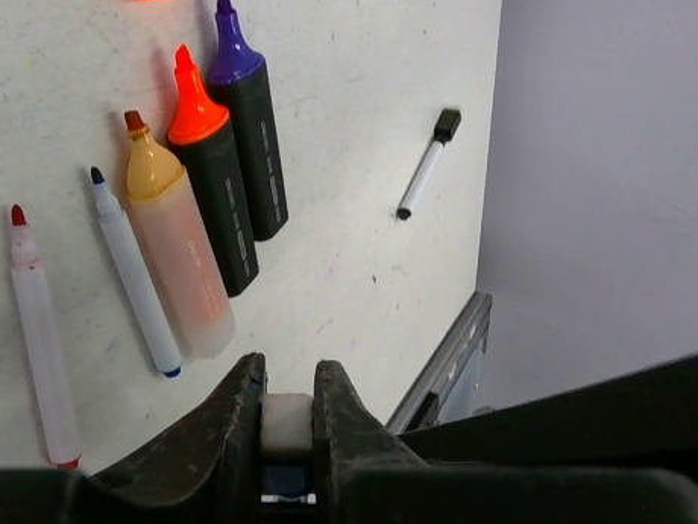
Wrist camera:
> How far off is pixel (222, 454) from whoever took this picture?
0.083 meters
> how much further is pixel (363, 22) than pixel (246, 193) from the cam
0.081 meters
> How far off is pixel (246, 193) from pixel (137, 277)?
0.065 meters
